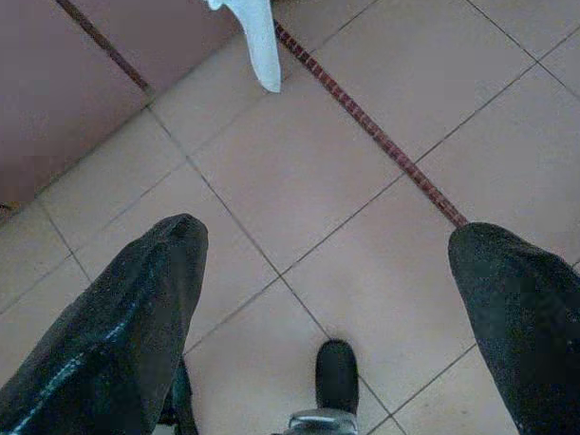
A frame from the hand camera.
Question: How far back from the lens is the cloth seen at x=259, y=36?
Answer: 61 centimeters

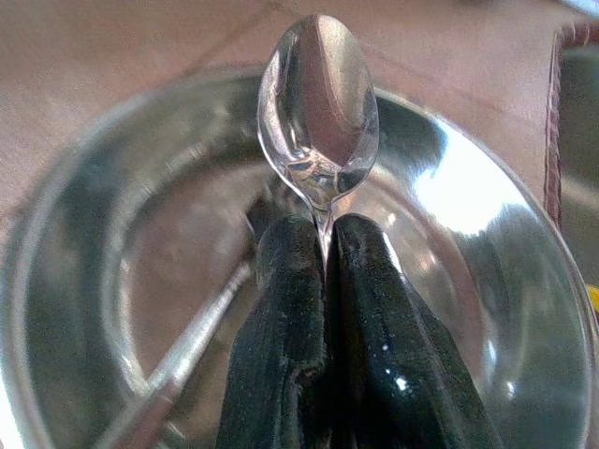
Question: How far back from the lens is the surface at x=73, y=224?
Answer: 12 centimeters

